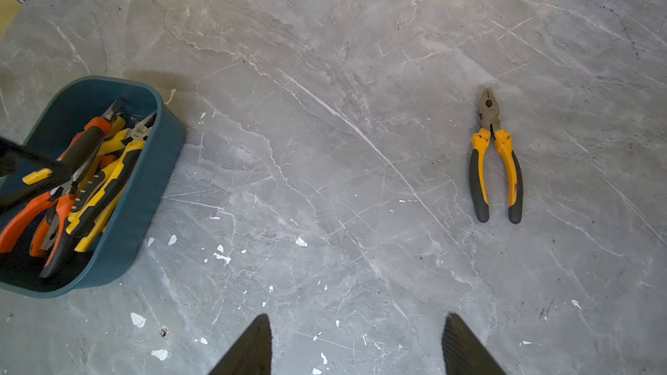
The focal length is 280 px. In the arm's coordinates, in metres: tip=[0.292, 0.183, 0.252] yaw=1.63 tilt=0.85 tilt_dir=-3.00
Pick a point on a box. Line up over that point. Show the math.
Box: pixel (143, 212)
Going straight down, the gripper lands at: (373, 303)
Offset right in the picture ≈ -0.283 m
Offset up in the picture ≈ 0.095 m
Picture right, in the arm's axes = (cos(yaw), sin(yaw)) = (cos(1.63), sin(1.63)) = (-0.059, 0.998)
Picture up, in the arm's axes = (-sin(yaw), cos(yaw)) = (-0.998, -0.059)
Move = offset right × picture right + offset up × picture up = -0.283 × (-0.059, 0.998) + 0.095 × (-0.998, -0.059) = (-0.078, -0.288) m
New position = tip + move = (0.292, 0.183) + (-0.078, -0.288) = (0.214, -0.105) m
Distance to move = √((-0.078)² + (-0.288)²) = 0.298 m
Lined up before the move (within 0.02 m)? 0.298 ≥ 0.02, so no
